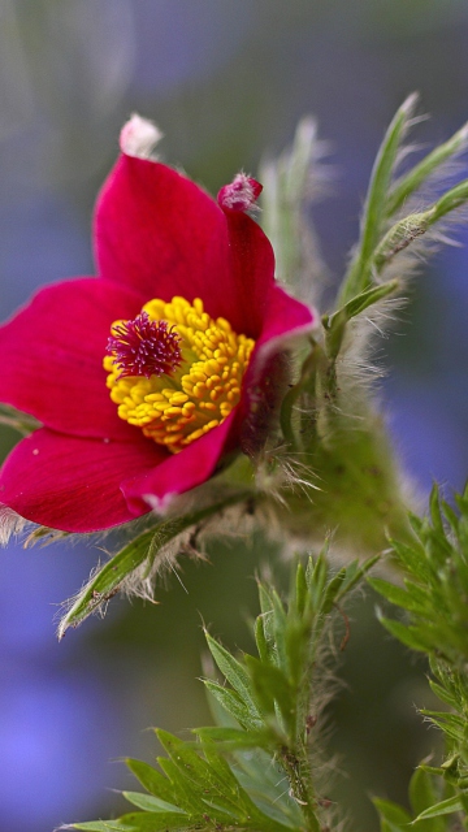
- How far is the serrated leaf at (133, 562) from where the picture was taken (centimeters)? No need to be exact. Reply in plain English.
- Close to 18 centimetres.
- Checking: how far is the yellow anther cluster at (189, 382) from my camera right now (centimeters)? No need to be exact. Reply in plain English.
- About 20 centimetres.
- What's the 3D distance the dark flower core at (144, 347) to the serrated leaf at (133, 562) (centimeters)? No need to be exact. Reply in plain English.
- I get 3 centimetres.
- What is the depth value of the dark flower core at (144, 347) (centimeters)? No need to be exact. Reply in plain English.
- I'd say 19 centimetres.
